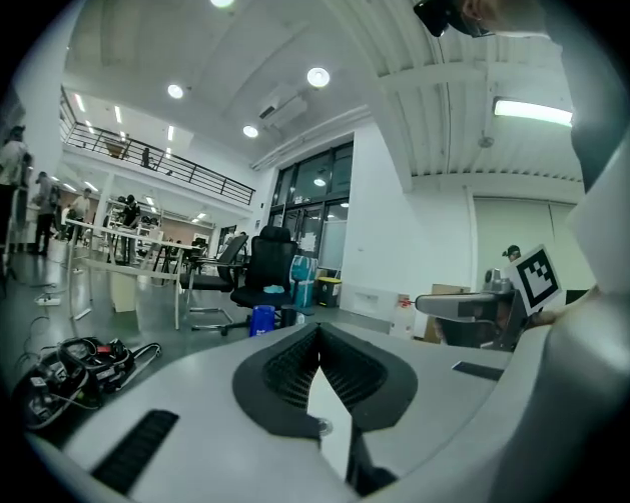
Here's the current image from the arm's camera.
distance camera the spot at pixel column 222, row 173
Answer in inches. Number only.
192.3
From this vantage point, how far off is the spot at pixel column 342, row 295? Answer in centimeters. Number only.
285.2
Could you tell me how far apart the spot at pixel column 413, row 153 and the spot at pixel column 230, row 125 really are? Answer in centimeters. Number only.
582.0
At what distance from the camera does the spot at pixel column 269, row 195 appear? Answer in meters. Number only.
5.485
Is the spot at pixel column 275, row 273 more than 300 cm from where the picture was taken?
No.
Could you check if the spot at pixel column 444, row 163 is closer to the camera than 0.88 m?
No.
